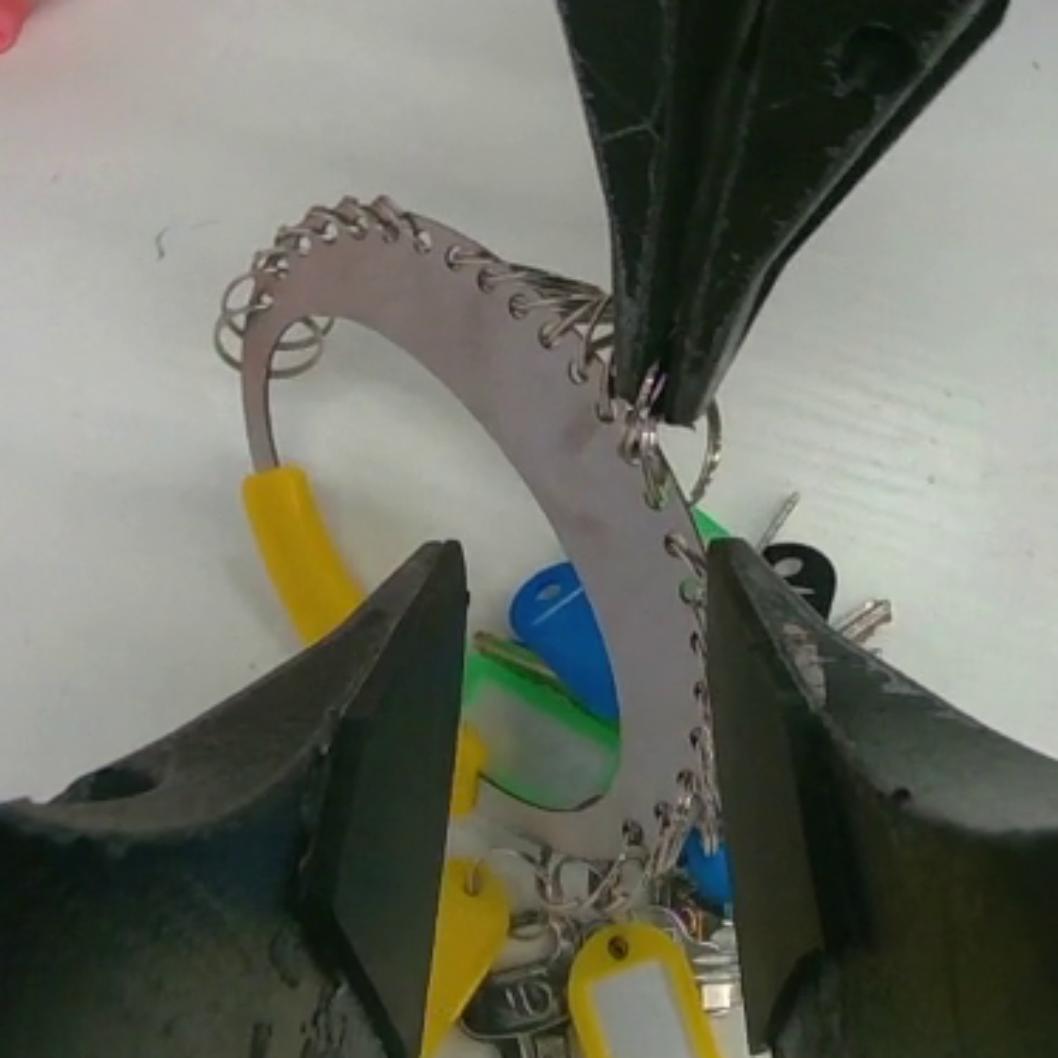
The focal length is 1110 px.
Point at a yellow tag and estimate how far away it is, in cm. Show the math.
Pixel: (649, 1045)
Edge pixels: (580, 1045), (700, 1001)
Apparent span = √((700 − 580)² + (1045 − 1001)²) = 128 px
Real span ≈ 2.2 cm
Depth = focal length × real span ÷ apparent span = 1110 × 2.2 ÷ 128 = 19.1 cm
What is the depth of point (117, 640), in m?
0.229
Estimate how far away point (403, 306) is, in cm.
19.5
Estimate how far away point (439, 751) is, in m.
0.115
